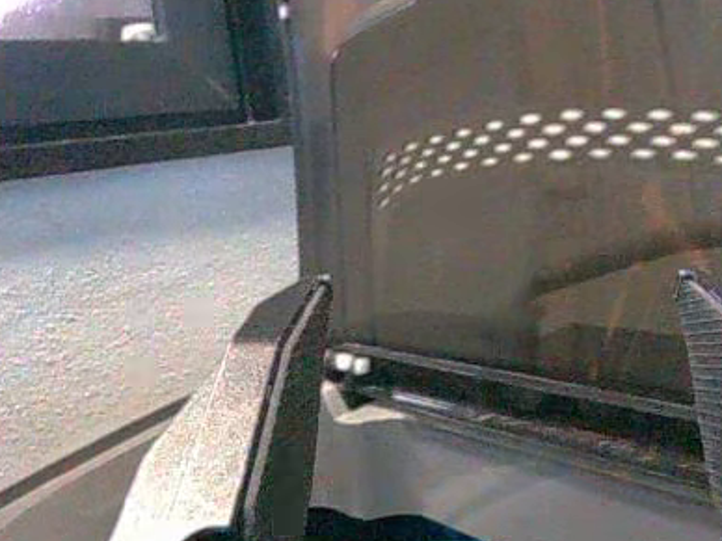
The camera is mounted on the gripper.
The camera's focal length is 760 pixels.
which one closer to camera, pixel (320,32) or pixel (17,110)?
Pixel (320,32) is nearer.
Which would the camera see as farther away: pixel (64,316) or pixel (581,112)?
Pixel (64,316).
Depth-wise, pixel (441,497) or pixel (594,177): which comes first?
Going with pixel (594,177).
Range to pixel (453,203)?
Close to 43.4 centimeters.
how far apart pixel (64,316) and pixel (581,112)
Approximately 42.0 centimeters.
Using depth, how far is pixel (594,177) from pixel (320,32)?
roughly 21.5 centimeters
